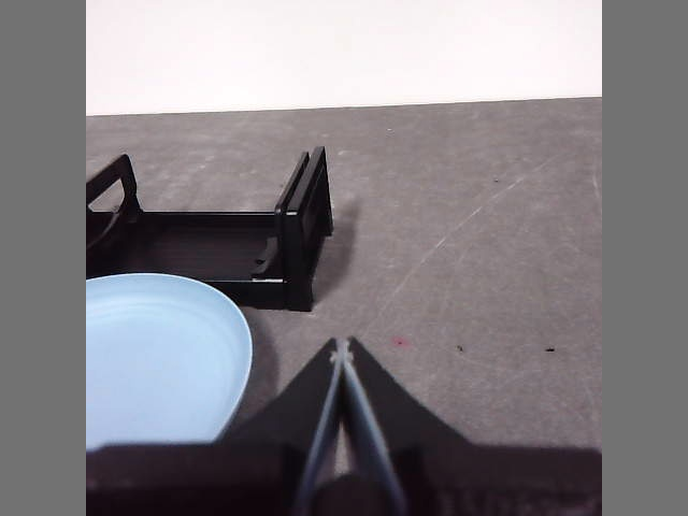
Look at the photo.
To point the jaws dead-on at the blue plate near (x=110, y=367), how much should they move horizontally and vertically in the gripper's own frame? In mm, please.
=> left by 148, down by 106
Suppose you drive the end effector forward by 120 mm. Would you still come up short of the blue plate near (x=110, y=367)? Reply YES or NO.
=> YES
